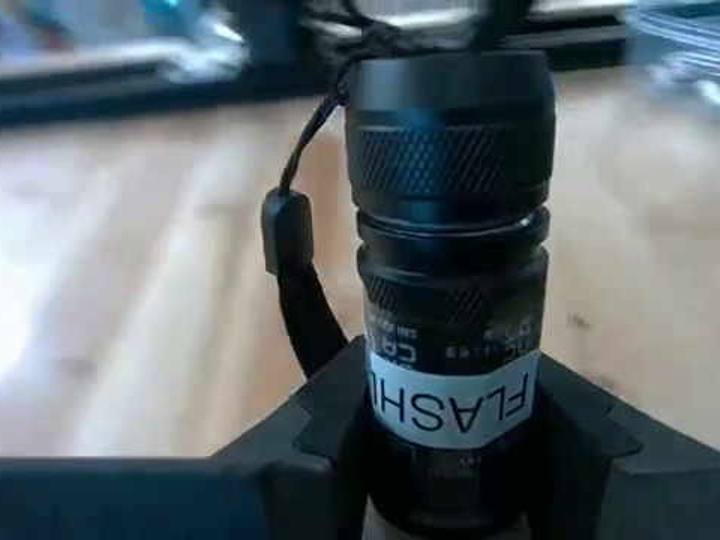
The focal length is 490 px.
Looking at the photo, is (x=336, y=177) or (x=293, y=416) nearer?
(x=293, y=416)

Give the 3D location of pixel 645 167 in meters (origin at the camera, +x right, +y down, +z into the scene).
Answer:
(0.148, -0.053, 0.242)

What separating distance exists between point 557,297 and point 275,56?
26.7 cm

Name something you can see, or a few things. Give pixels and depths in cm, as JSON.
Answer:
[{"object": "black flashlight", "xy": [449, 257], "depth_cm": 6.3}, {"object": "thin black lanyard", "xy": [299, 285], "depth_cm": 10.1}]

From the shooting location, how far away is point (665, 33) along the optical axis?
26.4cm

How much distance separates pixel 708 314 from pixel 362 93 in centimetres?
16.9

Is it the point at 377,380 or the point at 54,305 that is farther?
the point at 54,305

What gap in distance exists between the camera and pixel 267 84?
1.191 feet

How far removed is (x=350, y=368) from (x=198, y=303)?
0.481ft

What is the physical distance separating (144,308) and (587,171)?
8.89 inches

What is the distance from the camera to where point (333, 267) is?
0.722 feet

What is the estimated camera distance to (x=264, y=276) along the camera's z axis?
0.223 metres

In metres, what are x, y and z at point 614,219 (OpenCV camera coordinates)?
(0.117, -0.023, 0.216)

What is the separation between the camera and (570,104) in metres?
0.304

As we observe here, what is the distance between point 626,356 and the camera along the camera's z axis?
0.162 metres

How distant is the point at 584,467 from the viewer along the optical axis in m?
0.064

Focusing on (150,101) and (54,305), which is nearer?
(54,305)

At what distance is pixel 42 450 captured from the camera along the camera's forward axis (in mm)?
172
